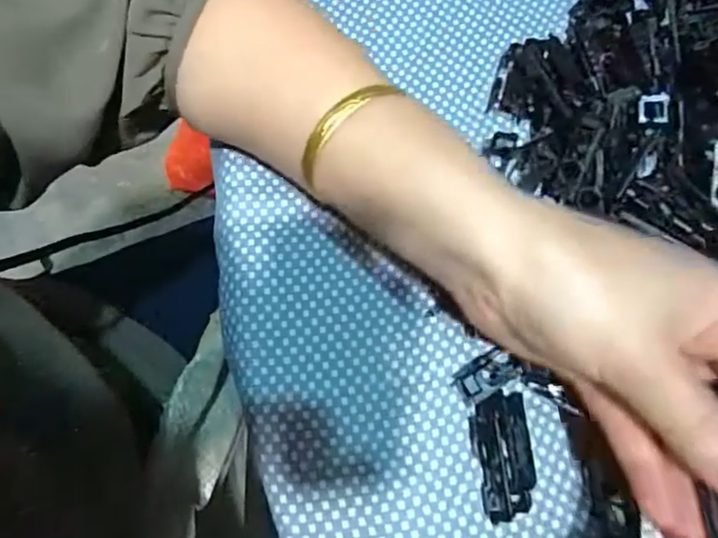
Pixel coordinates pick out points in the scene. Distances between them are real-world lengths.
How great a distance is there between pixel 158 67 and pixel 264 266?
10.0cm

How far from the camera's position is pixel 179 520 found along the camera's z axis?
40.6 cm

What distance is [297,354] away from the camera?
0.274 metres

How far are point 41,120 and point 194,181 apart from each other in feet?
3.076

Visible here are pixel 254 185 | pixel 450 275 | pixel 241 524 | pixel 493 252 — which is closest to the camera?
pixel 493 252

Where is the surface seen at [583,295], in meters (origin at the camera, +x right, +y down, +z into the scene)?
(0.066, 0.007, 0.193)

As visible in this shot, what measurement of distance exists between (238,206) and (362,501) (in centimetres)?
14.1

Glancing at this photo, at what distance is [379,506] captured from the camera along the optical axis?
0.868 feet

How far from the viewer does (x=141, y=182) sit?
1119mm

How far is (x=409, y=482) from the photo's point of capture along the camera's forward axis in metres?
0.269

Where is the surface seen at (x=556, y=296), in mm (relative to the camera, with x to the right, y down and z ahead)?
(59, 7, 195)

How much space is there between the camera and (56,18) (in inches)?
8.68

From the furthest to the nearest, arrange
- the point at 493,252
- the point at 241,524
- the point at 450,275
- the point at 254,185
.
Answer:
the point at 241,524 → the point at 254,185 → the point at 450,275 → the point at 493,252

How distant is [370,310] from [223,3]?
0.149m

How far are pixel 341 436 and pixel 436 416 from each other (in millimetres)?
42

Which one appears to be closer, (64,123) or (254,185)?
(64,123)

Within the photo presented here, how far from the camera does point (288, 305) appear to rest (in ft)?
0.918

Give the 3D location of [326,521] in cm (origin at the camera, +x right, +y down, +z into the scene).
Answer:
(-1.5, 10.1, 26.0)

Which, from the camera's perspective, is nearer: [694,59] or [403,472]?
[403,472]

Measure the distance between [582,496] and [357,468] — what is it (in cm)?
9.4

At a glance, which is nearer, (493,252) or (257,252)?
(493,252)

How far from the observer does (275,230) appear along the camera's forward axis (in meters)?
0.288

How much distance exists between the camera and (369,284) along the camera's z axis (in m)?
0.286
